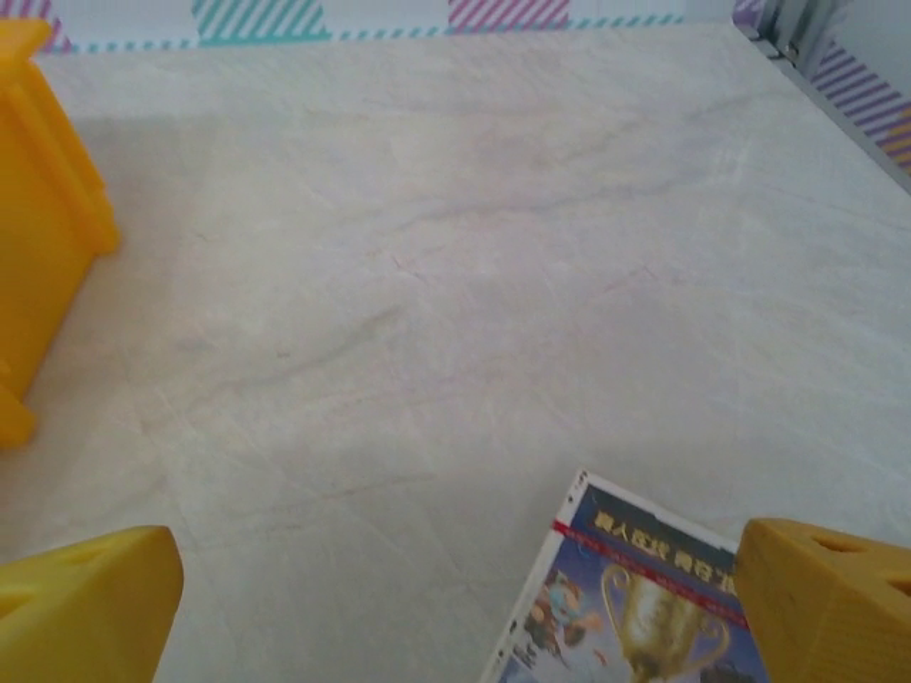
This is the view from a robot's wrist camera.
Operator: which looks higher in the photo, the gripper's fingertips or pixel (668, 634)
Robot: In the photo, the gripper's fingertips appear higher than pixel (668, 634).
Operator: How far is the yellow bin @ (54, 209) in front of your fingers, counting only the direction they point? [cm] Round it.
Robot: 13 cm or so.
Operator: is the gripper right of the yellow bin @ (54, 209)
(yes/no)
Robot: Yes.
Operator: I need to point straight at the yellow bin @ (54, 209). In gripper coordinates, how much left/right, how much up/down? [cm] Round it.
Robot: You'd move 14 cm to the left and 3 cm up.
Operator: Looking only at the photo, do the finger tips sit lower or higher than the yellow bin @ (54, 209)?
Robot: In the photo, the finger tips appear lower than the yellow bin @ (54, 209).
